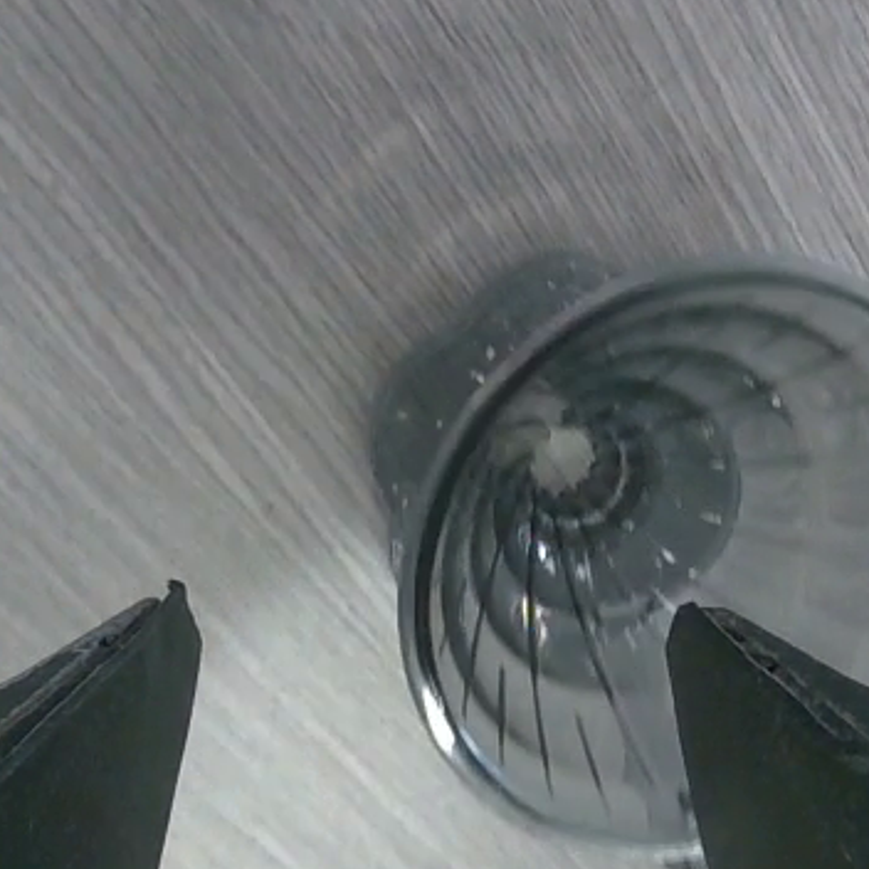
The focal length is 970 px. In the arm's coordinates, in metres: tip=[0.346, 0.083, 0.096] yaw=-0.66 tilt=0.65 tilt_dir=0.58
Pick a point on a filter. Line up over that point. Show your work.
Filter: at (613, 453)
Where the gripper would land: (431, 622)
Gap right in the image: about 0.057 m
Gap up in the image: about 0.011 m
Image right, in the arm's axes = (cos(yaw), sin(yaw)) = (cos(-0.66), sin(-0.66)) = (0.790, -0.613)
Image up, in the arm's axes = (-sin(yaw), cos(yaw)) = (0.613, 0.790)
Move = gap right * image right + gap up * image up = 0.057 * (0.790, -0.613) + 0.011 * (0.613, 0.790) = (0.052, -0.026) m
New position = tip + move = (0.346, 0.083) + (0.052, -0.026) = (0.398, 0.057) m
Length of the move = sqrt(0.052^2 + (-0.026)^2) = 0.058 m
Lined up before moving (within 0.02 m)? 0.058 >= 0.02, so no
